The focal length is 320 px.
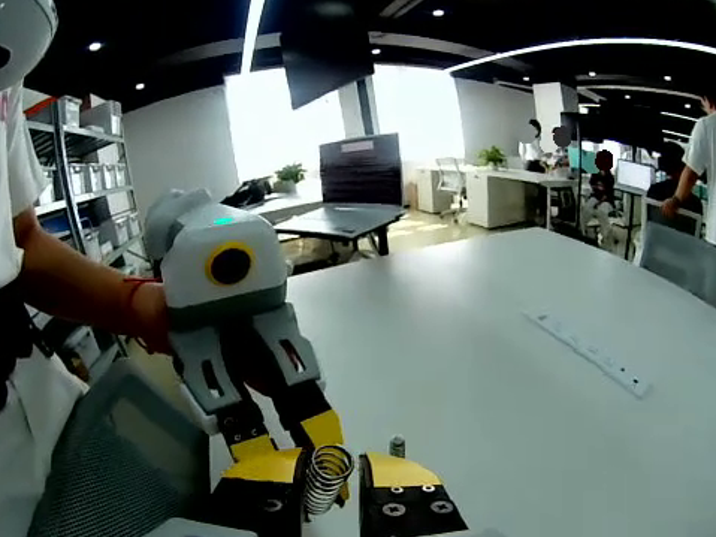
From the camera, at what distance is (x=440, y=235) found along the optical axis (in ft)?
12.32

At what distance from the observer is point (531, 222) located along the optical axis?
4.08m

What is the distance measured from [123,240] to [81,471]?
2971 millimetres

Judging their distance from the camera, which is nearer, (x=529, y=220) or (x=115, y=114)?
(x=115, y=114)

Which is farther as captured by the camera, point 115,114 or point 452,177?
point 452,177

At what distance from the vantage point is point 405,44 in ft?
12.17

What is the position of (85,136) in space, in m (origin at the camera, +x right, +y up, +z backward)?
(-2.059, 1.121, -1.627)

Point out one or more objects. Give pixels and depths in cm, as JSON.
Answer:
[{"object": "small upright metal pin", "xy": [398, 446], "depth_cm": 26.0}]

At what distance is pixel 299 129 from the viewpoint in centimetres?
398.2

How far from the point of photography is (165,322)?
197mm

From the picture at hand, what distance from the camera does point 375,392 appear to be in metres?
0.40

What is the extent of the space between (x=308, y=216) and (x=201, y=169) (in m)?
3.37

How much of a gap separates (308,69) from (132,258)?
3.05 meters

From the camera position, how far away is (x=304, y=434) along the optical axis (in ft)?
0.55

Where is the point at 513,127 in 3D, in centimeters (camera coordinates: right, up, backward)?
(291.5, 264.4, -496.9)

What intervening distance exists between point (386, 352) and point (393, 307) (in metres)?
0.15

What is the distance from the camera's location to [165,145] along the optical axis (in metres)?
3.37

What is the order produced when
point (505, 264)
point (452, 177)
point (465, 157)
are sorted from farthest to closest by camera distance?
point (465, 157), point (452, 177), point (505, 264)
